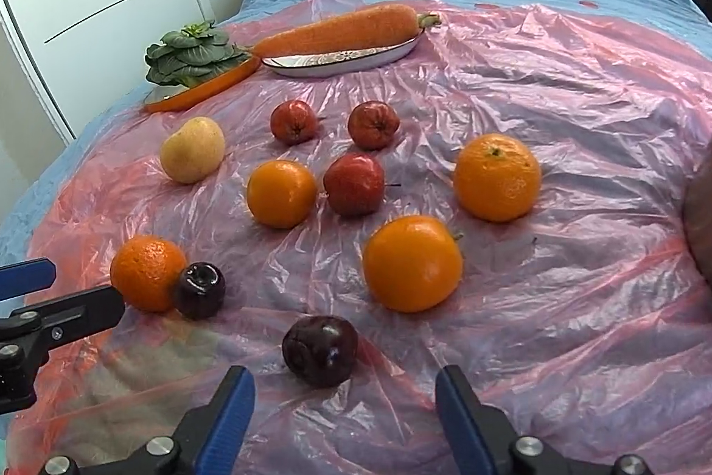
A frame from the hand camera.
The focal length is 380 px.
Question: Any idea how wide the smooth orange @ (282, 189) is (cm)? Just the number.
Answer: 3.9

